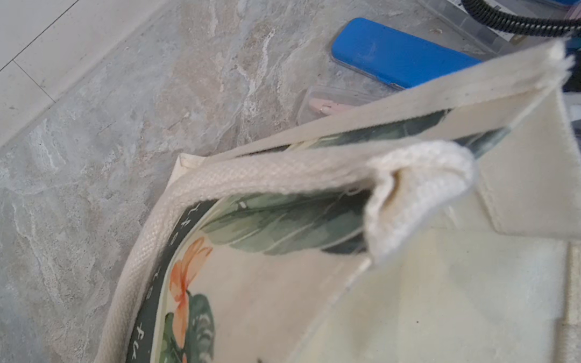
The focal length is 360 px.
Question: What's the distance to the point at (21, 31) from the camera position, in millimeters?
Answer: The camera is 433 mm from the point at (21, 31).

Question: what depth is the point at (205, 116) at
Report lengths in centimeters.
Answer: The point at (205, 116) sits about 44.6 cm away.

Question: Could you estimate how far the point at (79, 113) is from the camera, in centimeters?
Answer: 47.7 cm or so.

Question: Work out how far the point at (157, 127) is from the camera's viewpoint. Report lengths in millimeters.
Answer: 448 mm from the camera.

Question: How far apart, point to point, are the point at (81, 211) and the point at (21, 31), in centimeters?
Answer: Somewhere around 24.3 cm.

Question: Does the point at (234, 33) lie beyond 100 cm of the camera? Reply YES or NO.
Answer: NO

